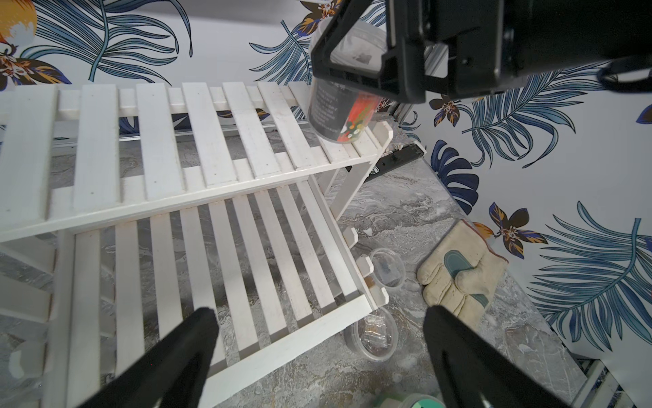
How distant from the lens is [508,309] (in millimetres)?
483

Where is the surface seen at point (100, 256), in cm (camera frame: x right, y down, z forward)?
(-22.6, 6.2, 23.3)

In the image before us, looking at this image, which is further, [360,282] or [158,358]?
[360,282]

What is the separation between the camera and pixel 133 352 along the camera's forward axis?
201mm

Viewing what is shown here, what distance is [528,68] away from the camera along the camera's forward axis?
0.091 m

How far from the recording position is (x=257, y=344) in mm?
228

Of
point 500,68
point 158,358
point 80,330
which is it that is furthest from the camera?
point 80,330

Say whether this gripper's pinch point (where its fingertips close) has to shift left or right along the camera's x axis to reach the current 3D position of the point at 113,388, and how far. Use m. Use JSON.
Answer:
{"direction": "left", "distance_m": 0.052}

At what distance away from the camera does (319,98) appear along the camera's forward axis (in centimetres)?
17.8

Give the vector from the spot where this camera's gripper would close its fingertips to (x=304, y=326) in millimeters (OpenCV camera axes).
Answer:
(-17, 82, 143)

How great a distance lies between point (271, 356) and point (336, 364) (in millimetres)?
180

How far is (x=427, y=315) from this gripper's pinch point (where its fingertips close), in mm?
45

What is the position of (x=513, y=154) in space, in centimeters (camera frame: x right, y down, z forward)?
(46.5, -8.4, 54.9)

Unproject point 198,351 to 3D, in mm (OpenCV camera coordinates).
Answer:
(-45, 55, 84)

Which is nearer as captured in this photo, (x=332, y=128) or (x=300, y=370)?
(x=332, y=128)

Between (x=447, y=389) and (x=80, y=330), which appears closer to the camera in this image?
(x=447, y=389)

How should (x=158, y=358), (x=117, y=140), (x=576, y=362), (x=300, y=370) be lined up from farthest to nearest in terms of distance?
(x=576, y=362) → (x=300, y=370) → (x=117, y=140) → (x=158, y=358)

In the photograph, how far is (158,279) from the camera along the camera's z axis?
23.7 centimetres

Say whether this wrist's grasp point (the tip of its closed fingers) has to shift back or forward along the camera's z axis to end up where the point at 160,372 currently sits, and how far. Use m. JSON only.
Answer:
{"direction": "back", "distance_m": 0.030}

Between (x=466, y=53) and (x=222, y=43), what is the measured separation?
1.496ft

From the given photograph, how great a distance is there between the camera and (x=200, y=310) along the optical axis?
0.294 feet

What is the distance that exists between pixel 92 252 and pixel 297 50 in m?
0.469

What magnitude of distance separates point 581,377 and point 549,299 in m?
0.141

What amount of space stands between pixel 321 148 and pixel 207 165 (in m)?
0.089

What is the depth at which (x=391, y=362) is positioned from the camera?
0.372 m

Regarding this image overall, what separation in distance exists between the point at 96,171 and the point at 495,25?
0.206m

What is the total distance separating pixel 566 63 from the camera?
0.085m
